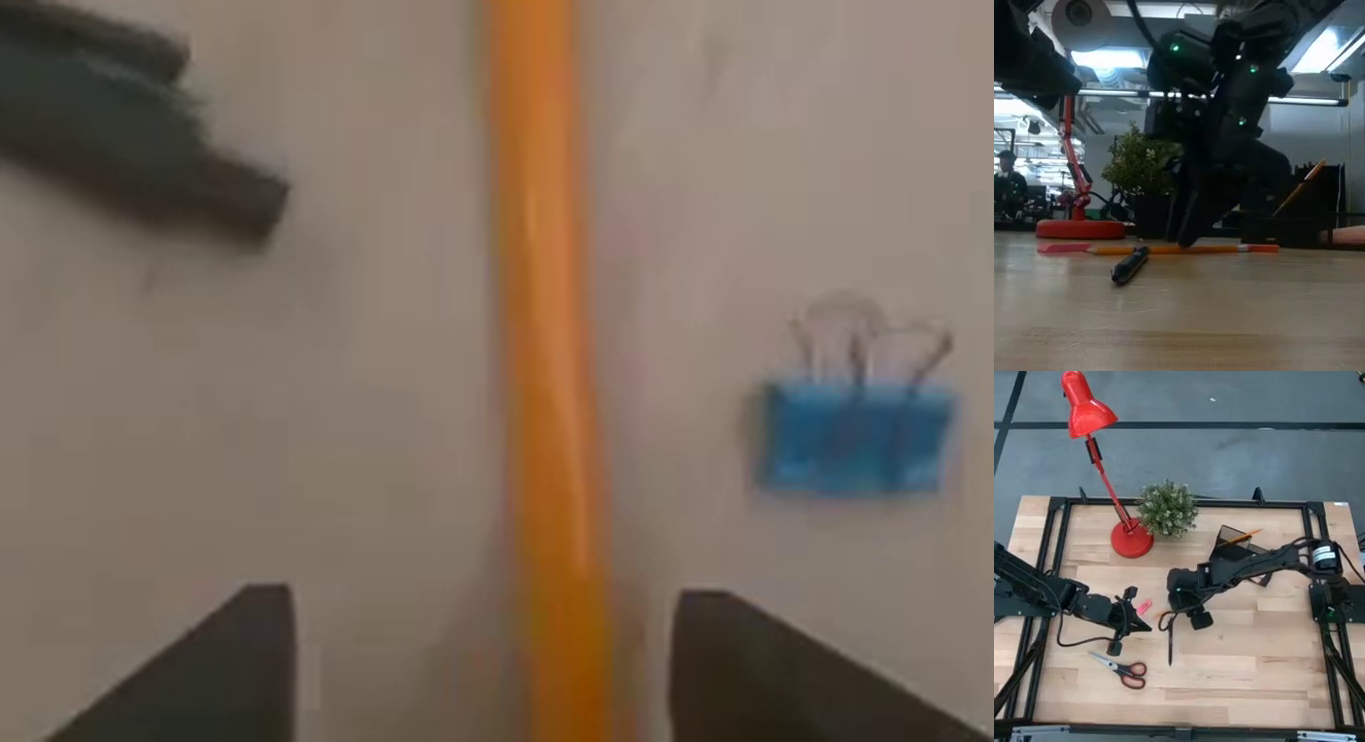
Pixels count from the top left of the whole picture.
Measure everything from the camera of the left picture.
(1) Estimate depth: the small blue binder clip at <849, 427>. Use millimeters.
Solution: 112
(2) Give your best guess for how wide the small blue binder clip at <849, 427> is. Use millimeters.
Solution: 18
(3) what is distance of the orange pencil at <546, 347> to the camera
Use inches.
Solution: 4.3
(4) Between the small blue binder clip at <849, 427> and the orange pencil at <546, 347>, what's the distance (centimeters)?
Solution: 2.7
